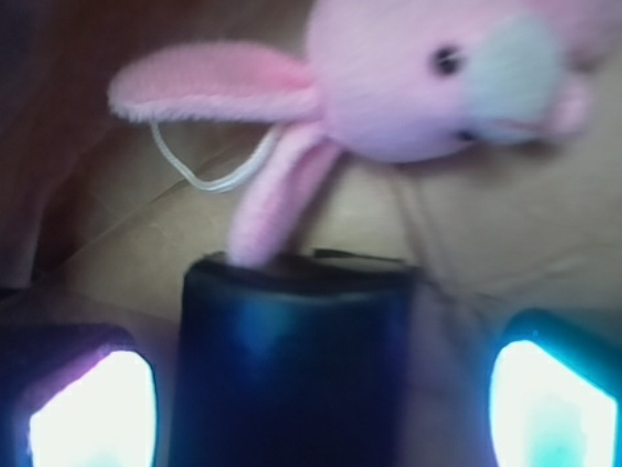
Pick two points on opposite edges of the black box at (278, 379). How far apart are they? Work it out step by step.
Real span: about 3.9 cm
Edges: (176, 371), (401, 390)
Span in pixels = sqrt((401 - 176)^2 + (390 - 371)^2) = 226 px
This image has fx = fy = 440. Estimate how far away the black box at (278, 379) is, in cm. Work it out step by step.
Depth = focal length * real span / span in pixels = 440 * 3.9 / 226 = 7.6 cm
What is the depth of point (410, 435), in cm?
9.0
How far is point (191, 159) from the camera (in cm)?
10.0
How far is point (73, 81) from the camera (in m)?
0.08
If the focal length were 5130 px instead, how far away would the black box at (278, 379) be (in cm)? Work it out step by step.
Depth = focal length * real span / span in pixels = 5130 * 3.9 / 226 = 88.5 cm
